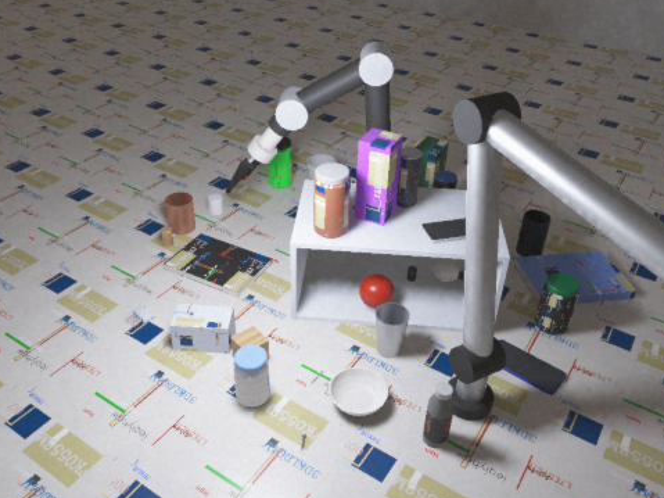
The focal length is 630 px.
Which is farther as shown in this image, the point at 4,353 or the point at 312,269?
the point at 312,269

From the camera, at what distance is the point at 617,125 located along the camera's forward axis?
236.9 cm

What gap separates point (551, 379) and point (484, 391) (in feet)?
0.605

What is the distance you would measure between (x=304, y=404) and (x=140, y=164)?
1.114 meters

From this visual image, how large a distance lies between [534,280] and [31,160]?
1.592m

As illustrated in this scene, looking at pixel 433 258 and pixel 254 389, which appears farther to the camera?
pixel 433 258

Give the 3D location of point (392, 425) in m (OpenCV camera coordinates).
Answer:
(0.118, 0.340, 1.233)

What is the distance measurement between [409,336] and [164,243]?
69.5cm

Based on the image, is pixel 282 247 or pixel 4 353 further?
pixel 282 247

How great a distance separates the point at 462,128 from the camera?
39.29 inches

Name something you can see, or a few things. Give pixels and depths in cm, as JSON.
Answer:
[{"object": "book", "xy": [582, 267], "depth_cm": 161.4}, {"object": "cup", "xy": [391, 333], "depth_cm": 131.8}, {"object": "bottle", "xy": [438, 416], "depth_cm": 114.0}]

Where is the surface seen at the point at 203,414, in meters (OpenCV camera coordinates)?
(-0.251, 0.321, 1.241)

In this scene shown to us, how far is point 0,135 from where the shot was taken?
85.46 inches

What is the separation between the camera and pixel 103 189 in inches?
74.86

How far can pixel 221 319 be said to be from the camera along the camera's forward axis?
4.427 ft

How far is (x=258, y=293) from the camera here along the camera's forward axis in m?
1.534

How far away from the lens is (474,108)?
0.958m

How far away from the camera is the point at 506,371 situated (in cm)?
135.0
